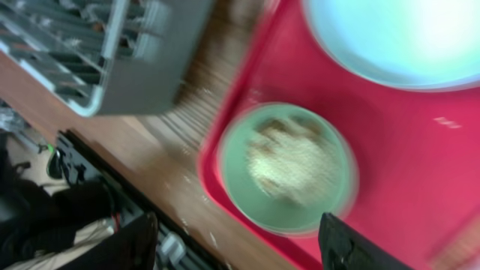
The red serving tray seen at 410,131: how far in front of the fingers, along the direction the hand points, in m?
About 0.123 meters.
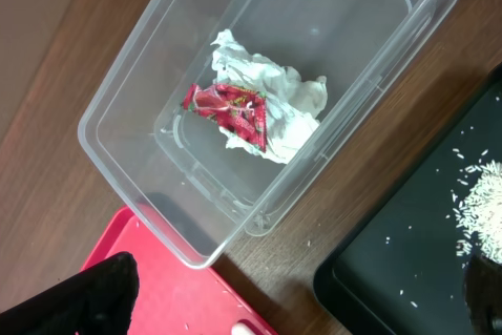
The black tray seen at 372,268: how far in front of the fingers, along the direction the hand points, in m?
About 0.180 meters.
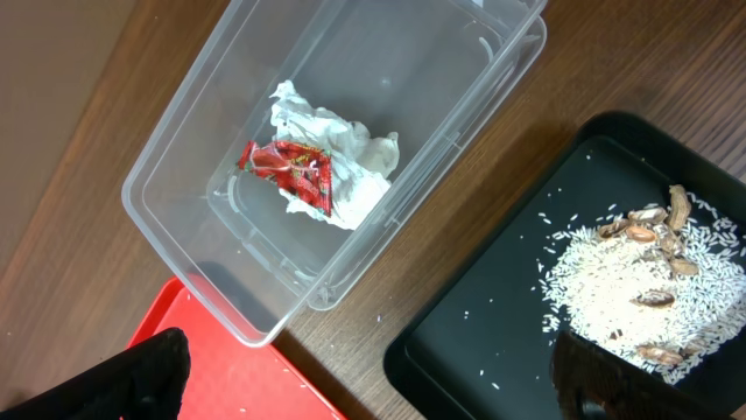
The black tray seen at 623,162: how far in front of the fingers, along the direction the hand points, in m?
About 0.204 meters.
